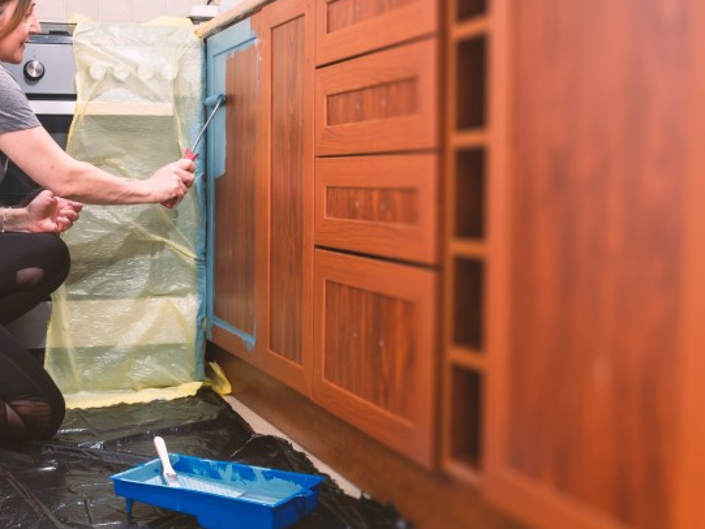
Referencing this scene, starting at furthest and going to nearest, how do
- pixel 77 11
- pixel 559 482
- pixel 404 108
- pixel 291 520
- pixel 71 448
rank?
pixel 77 11, pixel 71 448, pixel 291 520, pixel 404 108, pixel 559 482

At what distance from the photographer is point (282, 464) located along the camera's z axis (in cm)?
139

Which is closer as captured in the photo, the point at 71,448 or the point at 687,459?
the point at 687,459

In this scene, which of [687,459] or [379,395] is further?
[379,395]

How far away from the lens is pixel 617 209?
449 millimetres

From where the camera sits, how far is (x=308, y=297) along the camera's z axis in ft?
4.49

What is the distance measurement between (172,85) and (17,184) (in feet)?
1.27

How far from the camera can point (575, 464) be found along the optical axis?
470 millimetres

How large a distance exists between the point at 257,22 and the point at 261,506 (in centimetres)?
83

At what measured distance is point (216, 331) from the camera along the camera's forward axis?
1.86m

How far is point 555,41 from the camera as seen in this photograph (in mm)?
445

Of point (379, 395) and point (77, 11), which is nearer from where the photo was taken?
point (379, 395)

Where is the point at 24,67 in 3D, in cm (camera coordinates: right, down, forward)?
(-65, -39, 177)

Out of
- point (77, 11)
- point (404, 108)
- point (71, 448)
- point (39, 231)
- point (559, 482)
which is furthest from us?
point (77, 11)

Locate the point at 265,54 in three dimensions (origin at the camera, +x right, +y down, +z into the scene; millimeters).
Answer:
(-143, -346, 1504)

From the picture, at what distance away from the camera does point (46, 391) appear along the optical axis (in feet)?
4.93

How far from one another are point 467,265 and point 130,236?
4.61ft

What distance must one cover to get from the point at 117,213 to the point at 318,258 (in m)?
0.64

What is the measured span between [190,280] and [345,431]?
699 mm

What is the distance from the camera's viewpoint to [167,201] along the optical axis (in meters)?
1.63

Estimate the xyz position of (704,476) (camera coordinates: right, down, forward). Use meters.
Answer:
(0.17, 0.10, 0.48)

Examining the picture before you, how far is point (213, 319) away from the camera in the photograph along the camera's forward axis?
1877mm

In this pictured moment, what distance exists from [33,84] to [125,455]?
0.80 metres
